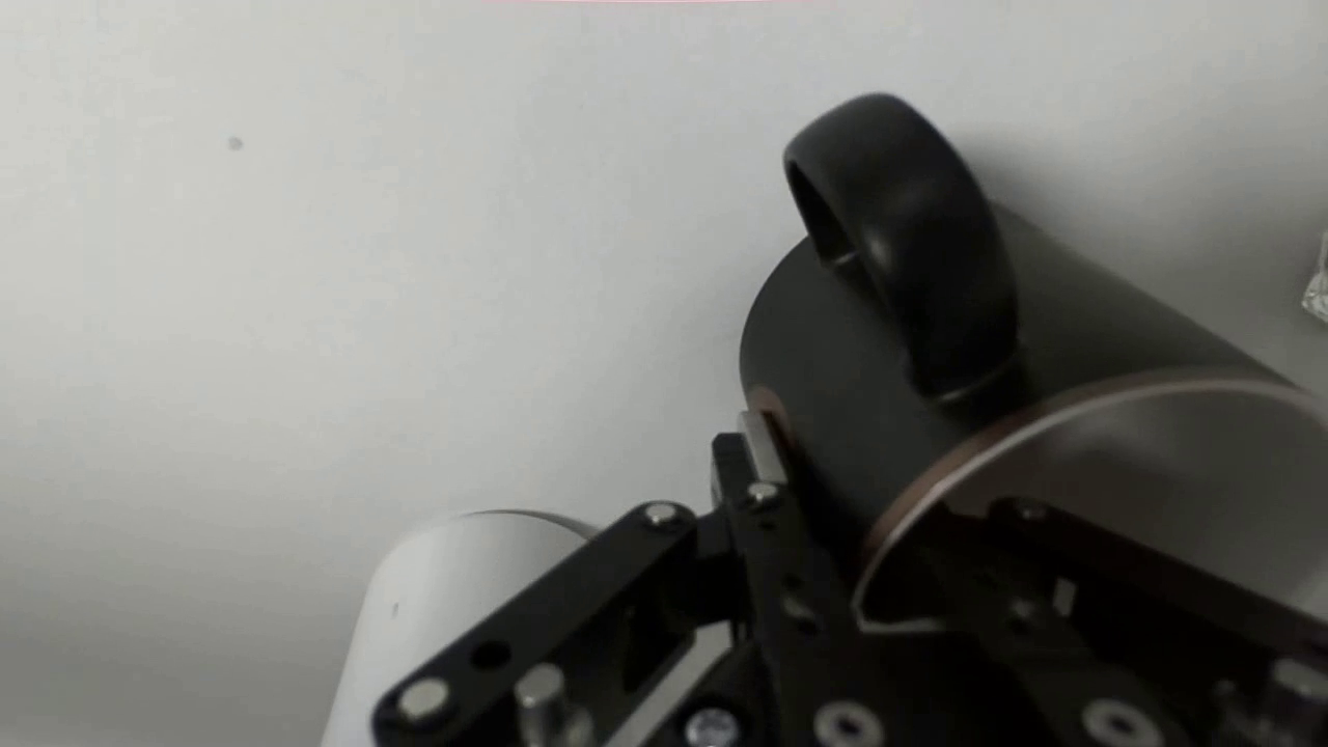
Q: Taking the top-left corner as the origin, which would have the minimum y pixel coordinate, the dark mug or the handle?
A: the handle
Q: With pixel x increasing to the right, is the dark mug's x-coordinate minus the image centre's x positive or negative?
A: positive
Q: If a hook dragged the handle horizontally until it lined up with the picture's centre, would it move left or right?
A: left
